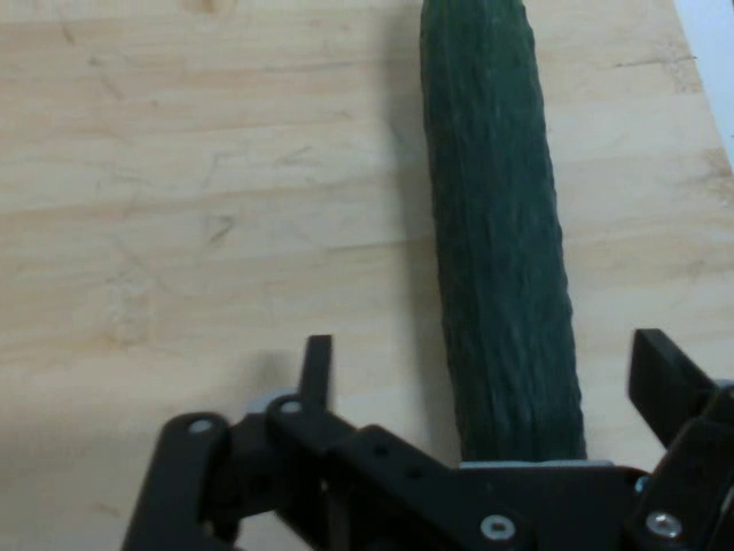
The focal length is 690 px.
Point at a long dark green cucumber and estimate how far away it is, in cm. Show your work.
Pixel: (506, 303)
Edge pixels: (436, 236), (559, 223)
Size in pixels = √((559 - 436)² + (236 - 223)²) = 124 px
True size ≈ 3.6 cm
Depth = focal length · true size / size in pixels = 690 · 3.6 / 124 = 20.0 cm
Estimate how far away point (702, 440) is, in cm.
11.5
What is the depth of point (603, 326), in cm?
22.9
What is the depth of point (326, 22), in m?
0.258
